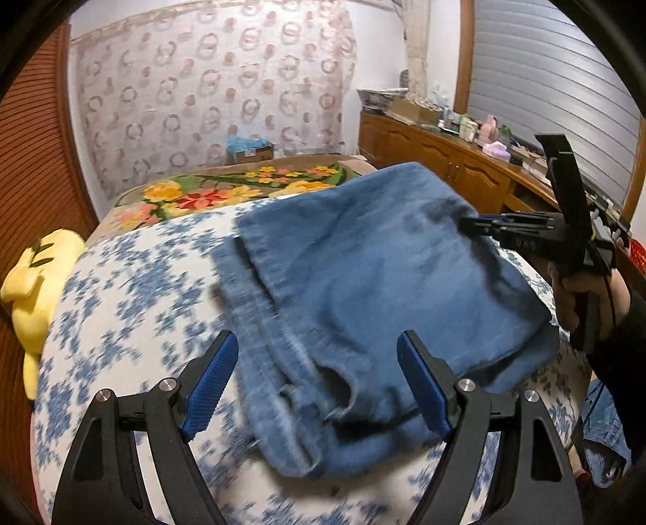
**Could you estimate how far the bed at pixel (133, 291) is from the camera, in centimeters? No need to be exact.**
23

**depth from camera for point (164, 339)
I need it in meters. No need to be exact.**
0.19

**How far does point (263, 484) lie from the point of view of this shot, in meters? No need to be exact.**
0.11

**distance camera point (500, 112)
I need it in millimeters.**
1090

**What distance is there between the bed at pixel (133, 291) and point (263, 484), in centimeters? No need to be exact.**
23

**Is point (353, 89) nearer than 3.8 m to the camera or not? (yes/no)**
yes

